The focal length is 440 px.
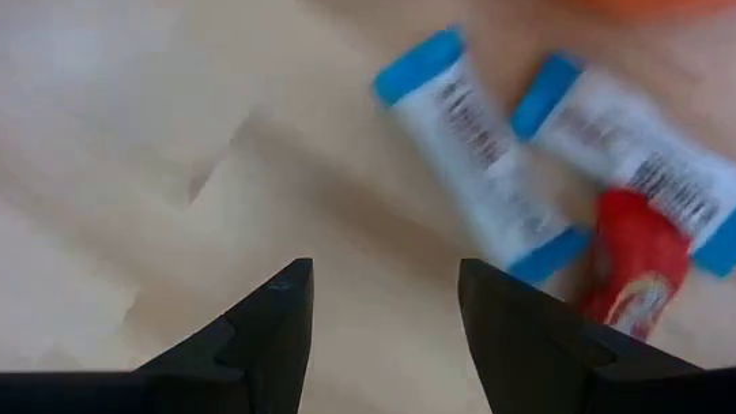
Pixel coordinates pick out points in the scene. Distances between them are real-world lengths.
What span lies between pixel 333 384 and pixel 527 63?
0.469ft

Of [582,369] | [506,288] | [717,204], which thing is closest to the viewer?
[582,369]

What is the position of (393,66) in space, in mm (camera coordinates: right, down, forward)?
(9, -50, 159)

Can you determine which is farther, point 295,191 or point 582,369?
point 295,191

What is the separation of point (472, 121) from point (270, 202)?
0.268 feet

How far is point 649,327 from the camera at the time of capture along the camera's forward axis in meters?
0.15

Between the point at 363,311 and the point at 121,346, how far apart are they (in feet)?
0.33

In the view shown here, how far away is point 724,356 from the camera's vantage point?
16.6 cm

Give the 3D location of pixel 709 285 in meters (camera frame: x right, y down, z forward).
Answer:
(0.126, 0.029, 0.165)

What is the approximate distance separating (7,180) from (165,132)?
7.1cm

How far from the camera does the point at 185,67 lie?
0.17 m

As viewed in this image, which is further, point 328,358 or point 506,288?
point 328,358

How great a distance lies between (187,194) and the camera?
17.3cm

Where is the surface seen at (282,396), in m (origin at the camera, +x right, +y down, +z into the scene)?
(-0.014, 0.031, 0.072)

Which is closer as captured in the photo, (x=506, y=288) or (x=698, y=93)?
(x=506, y=288)

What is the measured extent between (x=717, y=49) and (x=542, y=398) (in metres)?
0.16

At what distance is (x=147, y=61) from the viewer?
17.1 cm

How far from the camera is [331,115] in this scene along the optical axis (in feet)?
0.55

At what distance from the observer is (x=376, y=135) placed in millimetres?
168

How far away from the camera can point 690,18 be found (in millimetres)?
160

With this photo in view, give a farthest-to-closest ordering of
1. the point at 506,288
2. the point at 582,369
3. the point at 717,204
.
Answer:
1. the point at 717,204
2. the point at 506,288
3. the point at 582,369

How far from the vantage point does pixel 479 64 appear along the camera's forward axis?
0.542 feet

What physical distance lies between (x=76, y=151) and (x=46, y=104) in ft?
0.07
